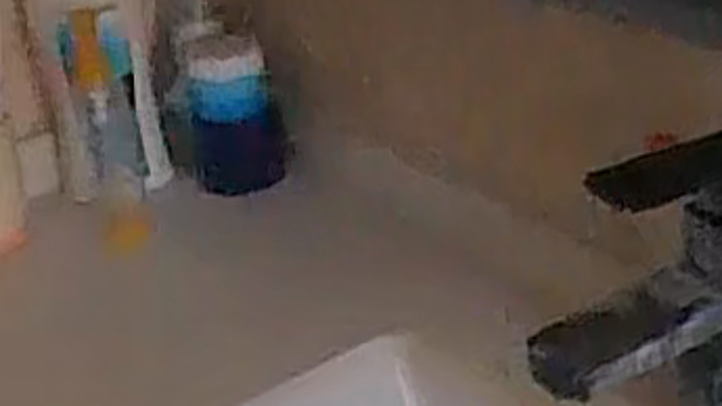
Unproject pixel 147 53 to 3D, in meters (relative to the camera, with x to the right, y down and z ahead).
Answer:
(-0.155, -0.108, 0.900)

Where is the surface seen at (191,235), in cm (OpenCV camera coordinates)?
(-13.7, 2.6, 100.4)

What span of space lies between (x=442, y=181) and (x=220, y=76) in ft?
0.607

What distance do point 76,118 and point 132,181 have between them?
0.072m

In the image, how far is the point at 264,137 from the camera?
94.9 cm

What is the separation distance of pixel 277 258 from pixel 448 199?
6.25 inches

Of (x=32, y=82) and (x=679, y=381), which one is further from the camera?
(x=32, y=82)

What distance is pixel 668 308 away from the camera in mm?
604

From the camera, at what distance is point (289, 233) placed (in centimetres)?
100.8

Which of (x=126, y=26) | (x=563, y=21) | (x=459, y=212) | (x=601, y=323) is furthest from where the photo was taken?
(x=459, y=212)

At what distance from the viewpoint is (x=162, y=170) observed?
975mm

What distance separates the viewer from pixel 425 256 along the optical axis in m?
0.991

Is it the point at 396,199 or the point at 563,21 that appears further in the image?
the point at 396,199

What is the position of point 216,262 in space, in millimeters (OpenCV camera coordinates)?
(-118, 49, 1013)

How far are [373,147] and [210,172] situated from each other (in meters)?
0.136

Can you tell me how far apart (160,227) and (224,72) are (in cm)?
16.3

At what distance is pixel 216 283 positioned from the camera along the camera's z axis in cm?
101.6

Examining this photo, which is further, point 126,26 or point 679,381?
point 126,26

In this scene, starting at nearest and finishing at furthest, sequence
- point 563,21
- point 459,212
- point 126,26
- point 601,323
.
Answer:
point 601,323, point 563,21, point 126,26, point 459,212

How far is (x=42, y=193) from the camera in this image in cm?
97.4

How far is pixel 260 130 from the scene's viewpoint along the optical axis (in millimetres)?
943

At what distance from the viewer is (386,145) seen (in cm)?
93.4

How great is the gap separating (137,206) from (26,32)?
18.1 centimetres
